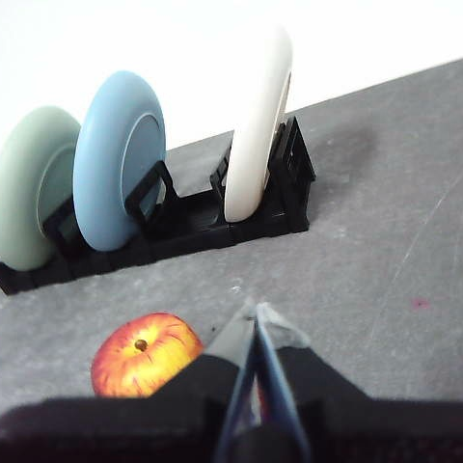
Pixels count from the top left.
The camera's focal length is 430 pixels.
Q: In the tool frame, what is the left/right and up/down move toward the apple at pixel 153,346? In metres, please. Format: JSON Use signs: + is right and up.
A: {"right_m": -0.060, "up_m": -0.085}
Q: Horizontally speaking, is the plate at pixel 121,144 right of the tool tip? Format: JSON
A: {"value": false}
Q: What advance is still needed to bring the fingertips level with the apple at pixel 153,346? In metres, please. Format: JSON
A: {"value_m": 0.100}
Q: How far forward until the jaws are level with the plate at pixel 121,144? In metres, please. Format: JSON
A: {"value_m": 0.300}
